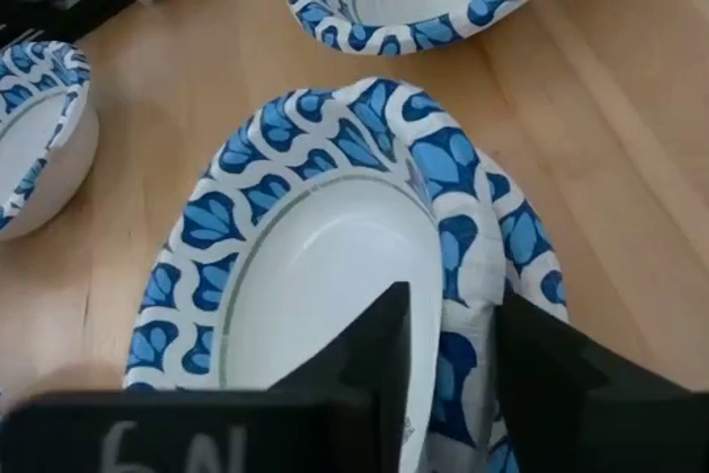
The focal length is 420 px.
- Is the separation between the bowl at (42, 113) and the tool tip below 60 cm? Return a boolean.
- true
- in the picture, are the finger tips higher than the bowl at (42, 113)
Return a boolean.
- false
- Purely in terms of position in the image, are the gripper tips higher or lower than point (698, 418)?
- higher
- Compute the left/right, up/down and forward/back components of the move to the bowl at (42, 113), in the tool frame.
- 32.7 cm to the left, 2.8 cm up, 28.2 cm forward
